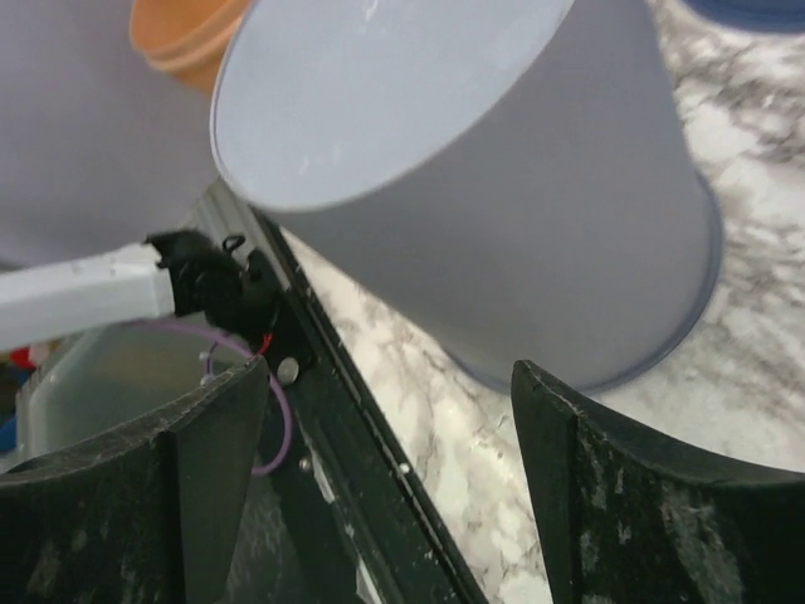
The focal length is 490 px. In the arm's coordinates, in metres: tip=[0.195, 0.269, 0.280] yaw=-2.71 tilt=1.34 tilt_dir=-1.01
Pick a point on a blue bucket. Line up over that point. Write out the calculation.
Blue bucket: at (784, 19)
Spot straight below the gripper: (585, 463)
Offset right in the picture ≈ 0.204 m
Offset up in the picture ≈ 0.308 m
Picture right, in the arm's axes = (cos(yaw), sin(yaw)) = (cos(-2.71), sin(-2.71)) = (-0.908, -0.418)
Picture up, in the arm's axes = (-sin(yaw), cos(yaw)) = (0.418, -0.908)
Move = offset right · picture right + offset up · picture up = 0.204 · (-0.908, -0.418) + 0.308 · (0.418, -0.908) = (-0.056, -0.365) m
Goal = tip + move = (0.195, 0.269) + (-0.056, -0.365) = (0.139, -0.096) m
Length of the move = √((-0.056)² + (-0.365)²) = 0.369 m
Lined up before the move (within 0.02 m)? 0.369 ≥ 0.02, so no
